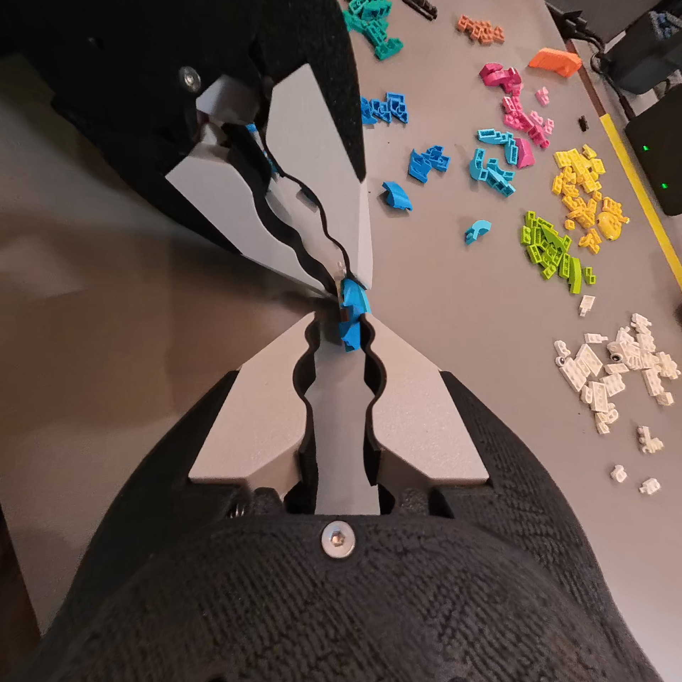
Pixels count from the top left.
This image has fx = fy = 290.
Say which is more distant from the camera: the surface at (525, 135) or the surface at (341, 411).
surface at (525, 135)
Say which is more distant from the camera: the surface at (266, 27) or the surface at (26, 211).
surface at (26, 211)
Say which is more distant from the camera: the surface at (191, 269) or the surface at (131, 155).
surface at (191, 269)
